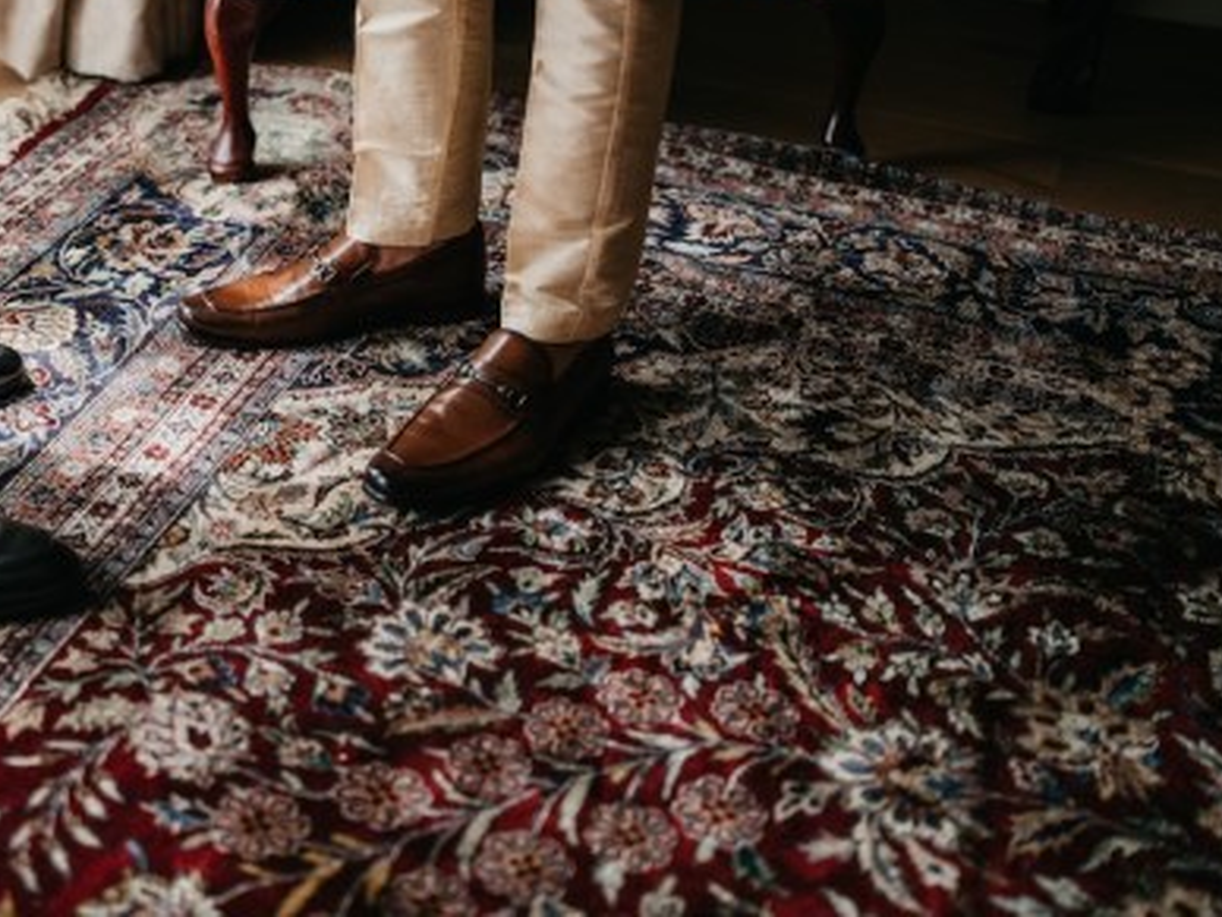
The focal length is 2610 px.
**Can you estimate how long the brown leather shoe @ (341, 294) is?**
roughly 0.27 meters

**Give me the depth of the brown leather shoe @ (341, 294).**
roughly 2.27 meters

